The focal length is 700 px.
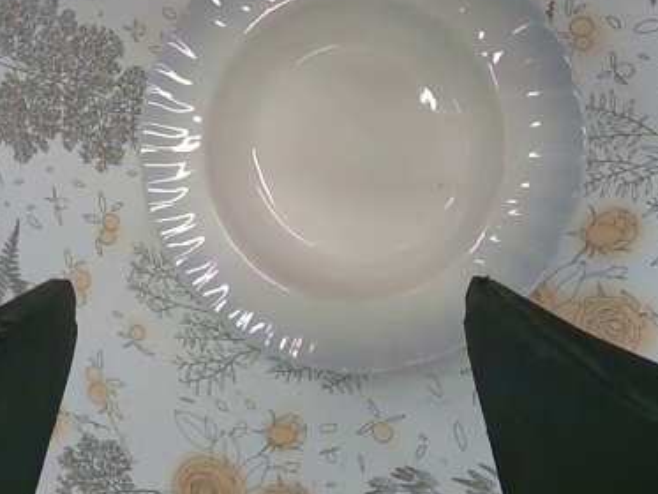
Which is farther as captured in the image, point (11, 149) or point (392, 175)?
point (11, 149)

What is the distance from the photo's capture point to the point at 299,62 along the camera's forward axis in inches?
11.88

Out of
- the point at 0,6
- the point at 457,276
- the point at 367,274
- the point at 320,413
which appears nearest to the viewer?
the point at 457,276

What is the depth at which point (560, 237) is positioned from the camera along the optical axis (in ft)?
0.855

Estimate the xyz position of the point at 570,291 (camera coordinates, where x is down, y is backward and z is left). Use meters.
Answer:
(0.018, -0.297, -0.100)

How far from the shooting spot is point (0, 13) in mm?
354

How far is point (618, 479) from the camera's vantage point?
0.285 feet

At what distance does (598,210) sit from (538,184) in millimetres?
42

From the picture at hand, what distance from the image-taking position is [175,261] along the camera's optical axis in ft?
0.990

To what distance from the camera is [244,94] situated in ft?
0.999

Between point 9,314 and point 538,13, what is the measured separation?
0.214 meters

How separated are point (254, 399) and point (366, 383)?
5.6cm

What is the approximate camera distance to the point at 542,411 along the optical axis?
0.360 feet

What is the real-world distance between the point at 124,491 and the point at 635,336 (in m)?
0.261

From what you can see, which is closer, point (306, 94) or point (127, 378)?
point (306, 94)

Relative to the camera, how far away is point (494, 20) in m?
0.260

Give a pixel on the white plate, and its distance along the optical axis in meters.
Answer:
(364, 138), 0.302 meters

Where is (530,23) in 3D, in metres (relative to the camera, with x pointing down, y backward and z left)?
(-0.082, -0.255, -0.073)
